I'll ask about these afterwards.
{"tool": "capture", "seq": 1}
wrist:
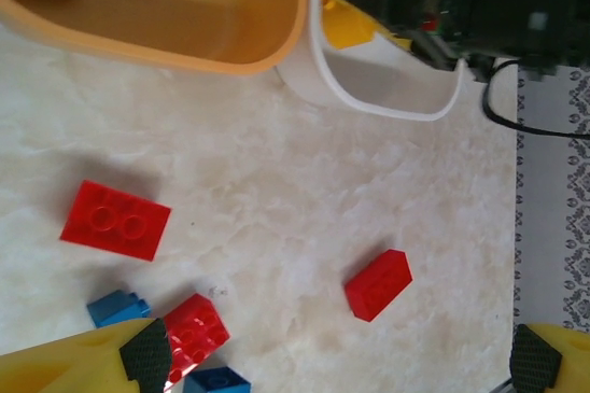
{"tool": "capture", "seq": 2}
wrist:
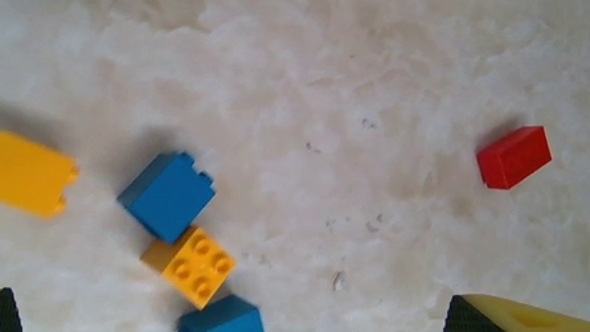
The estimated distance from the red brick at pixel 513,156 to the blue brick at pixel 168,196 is 0.299 m.
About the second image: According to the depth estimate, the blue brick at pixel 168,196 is 0.278 m from the camera.
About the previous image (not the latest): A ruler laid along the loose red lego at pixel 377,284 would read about 0.068 m.
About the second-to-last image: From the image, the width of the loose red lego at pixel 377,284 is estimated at 0.038 m.
